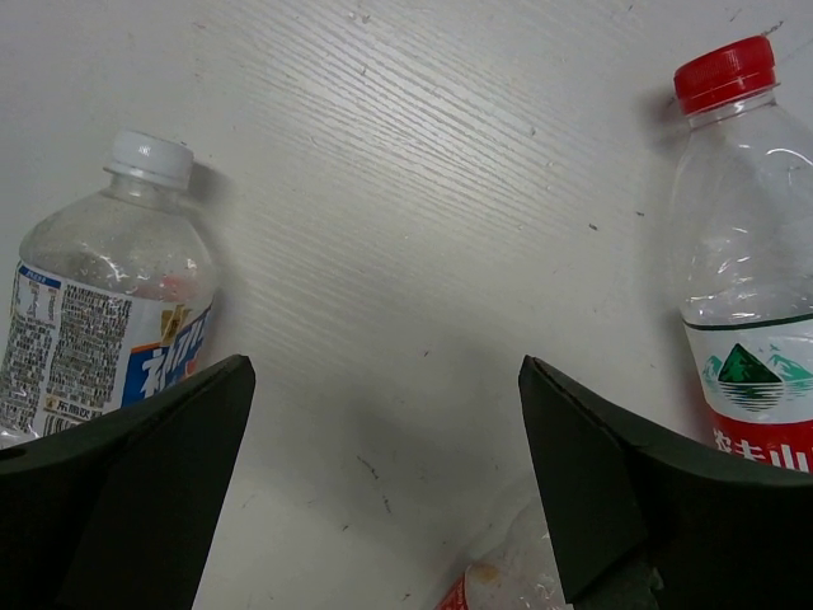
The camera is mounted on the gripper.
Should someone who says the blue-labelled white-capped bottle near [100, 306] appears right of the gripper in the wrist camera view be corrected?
yes
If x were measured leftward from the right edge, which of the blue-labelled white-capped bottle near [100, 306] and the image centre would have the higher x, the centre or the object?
the object
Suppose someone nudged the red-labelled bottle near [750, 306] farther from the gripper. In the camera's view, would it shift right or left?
right
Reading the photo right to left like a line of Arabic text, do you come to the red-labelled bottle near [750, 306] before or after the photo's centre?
before
